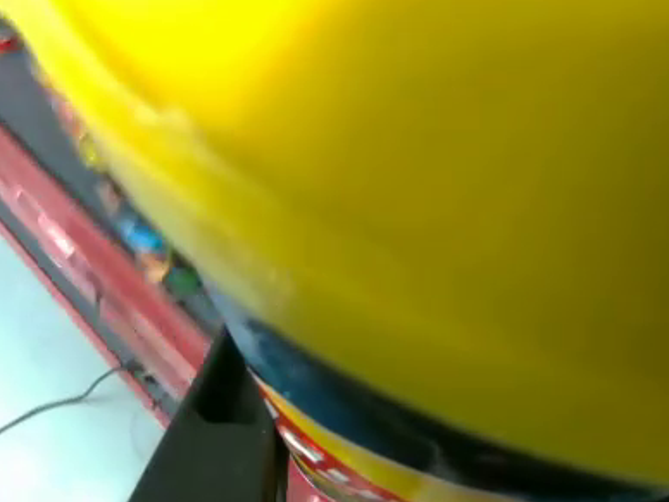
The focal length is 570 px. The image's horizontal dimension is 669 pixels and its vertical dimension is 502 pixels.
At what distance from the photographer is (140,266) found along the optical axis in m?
0.402

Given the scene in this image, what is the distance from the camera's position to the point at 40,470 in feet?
3.973

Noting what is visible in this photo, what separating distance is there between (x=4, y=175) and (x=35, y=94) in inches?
3.38

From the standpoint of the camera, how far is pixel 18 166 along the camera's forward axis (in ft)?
1.580

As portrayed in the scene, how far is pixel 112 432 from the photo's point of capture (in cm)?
124.2

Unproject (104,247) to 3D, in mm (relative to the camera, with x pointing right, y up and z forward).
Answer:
(-171, 2, 420)

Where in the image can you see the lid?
(481, 188)

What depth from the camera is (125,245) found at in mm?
418

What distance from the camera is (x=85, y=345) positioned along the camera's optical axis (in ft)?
4.215

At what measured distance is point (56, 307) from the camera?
1330mm

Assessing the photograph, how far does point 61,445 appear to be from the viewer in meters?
1.234

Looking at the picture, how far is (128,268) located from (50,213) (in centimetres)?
10.0

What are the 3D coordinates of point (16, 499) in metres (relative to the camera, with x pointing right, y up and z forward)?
(-0.680, -0.532, 1.184)
